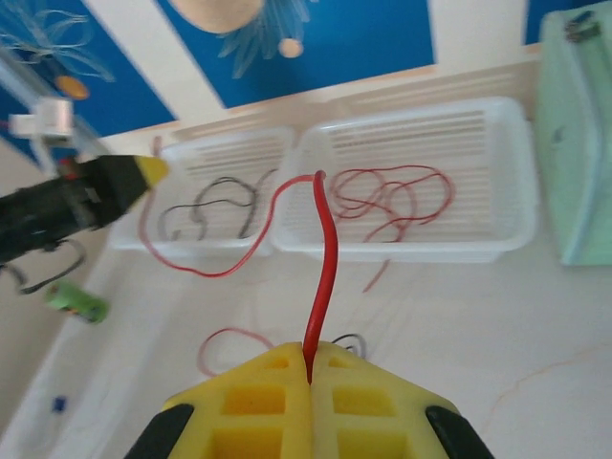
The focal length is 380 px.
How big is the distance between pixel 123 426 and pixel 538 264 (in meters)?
0.666

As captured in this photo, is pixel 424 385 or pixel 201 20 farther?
pixel 201 20

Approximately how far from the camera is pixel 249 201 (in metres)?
0.770

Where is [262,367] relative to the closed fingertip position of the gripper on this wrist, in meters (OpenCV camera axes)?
(-0.010, -0.005, -0.016)

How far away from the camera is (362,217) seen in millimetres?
642

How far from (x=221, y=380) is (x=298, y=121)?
740 mm

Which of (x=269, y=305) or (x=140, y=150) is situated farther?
(x=140, y=150)

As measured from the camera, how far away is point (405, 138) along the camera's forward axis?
2.086ft

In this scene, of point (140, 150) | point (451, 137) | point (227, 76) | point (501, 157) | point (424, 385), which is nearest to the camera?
point (424, 385)

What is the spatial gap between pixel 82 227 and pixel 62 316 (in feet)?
1.978

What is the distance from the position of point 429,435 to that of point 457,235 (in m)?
0.546

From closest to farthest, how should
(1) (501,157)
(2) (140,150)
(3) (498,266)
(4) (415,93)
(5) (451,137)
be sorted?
(3) (498,266) < (1) (501,157) < (5) (451,137) < (4) (415,93) < (2) (140,150)

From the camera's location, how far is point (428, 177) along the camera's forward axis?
636 millimetres

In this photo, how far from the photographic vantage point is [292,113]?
2.478 feet

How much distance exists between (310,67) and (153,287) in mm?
514

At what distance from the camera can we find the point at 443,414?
0.061 metres

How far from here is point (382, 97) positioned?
0.684m

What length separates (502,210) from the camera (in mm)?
531

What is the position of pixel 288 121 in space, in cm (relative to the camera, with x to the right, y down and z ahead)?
(-3.3, -22.2, 77.4)

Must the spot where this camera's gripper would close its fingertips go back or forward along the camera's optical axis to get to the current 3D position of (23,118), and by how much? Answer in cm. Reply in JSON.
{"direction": "forward", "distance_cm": 24.9}

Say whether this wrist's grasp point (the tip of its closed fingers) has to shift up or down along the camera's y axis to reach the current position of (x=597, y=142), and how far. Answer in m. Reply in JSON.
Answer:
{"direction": "up", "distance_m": 0.111}

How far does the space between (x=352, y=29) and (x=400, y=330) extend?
0.465 m

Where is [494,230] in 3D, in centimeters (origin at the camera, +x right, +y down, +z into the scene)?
(27.5, 0.2, 53.9)

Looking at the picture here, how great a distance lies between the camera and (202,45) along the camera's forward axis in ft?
2.167

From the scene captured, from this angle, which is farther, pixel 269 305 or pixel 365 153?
pixel 365 153

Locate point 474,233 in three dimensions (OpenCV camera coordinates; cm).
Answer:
(25.1, 0.6, 55.1)

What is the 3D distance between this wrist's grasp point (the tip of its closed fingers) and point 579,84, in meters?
0.409
